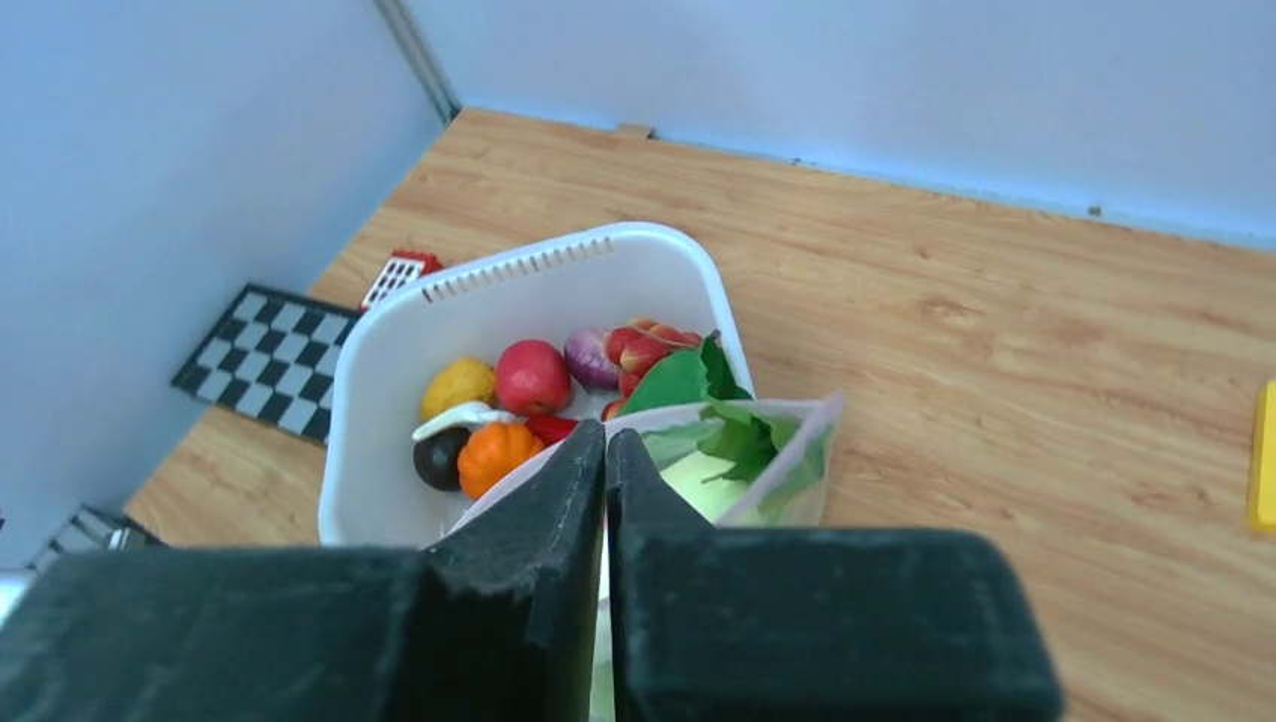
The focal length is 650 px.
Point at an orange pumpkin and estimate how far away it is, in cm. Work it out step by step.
Pixel: (497, 452)
Edge pixels: (460, 478), (527, 427)
Apparent size = sqrt((527 - 460)^2 + (478 - 427)^2) = 84 px
Real size: about 7.4 cm
Distance from the camera = focal length * real size / apparent size = 650 * 7.4 / 84 = 57.3 cm
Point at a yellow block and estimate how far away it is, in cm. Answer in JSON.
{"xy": [1261, 452], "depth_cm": 49.2}
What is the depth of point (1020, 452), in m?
0.542
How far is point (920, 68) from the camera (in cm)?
63.0
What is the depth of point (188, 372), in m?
0.772
